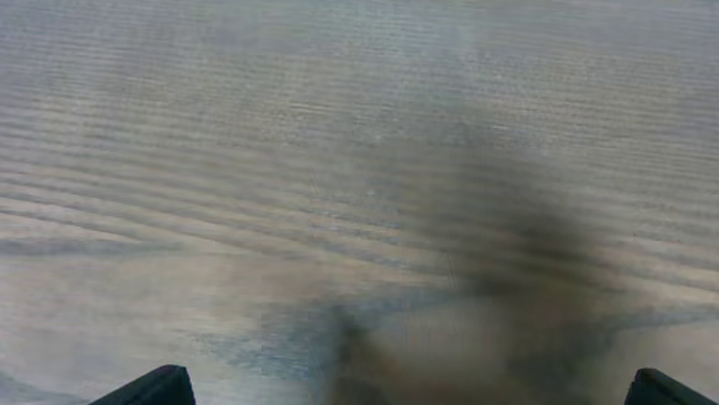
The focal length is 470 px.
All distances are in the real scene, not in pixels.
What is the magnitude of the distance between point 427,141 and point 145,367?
0.486 feet

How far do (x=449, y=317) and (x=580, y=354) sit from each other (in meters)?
0.050

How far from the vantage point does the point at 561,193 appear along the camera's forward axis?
0.652 feet

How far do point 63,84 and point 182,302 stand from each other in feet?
0.467

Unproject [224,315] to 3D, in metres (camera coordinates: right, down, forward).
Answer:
(-0.052, 0.044, 0.188)

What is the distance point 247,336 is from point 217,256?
37mm

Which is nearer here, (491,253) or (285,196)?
(491,253)

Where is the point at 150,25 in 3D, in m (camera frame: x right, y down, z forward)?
(-0.113, -0.096, 0.273)

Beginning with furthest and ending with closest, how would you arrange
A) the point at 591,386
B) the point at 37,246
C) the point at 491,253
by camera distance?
the point at 37,246 → the point at 491,253 → the point at 591,386

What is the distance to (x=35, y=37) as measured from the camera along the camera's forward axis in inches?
10.84

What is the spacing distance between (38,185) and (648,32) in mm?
309

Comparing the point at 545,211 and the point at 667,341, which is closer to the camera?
the point at 667,341

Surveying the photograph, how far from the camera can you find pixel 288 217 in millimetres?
206

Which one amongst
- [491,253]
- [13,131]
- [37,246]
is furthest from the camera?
[13,131]

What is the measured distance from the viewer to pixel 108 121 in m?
0.241

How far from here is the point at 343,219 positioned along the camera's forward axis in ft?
0.666

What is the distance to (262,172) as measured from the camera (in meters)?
0.219

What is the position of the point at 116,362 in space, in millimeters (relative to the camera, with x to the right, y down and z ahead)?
(-91, 60, 183)

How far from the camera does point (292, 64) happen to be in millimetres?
249

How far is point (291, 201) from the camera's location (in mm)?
210

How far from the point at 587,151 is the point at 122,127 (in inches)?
8.66

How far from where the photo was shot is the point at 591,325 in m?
0.170

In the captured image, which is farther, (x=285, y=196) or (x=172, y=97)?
(x=172, y=97)
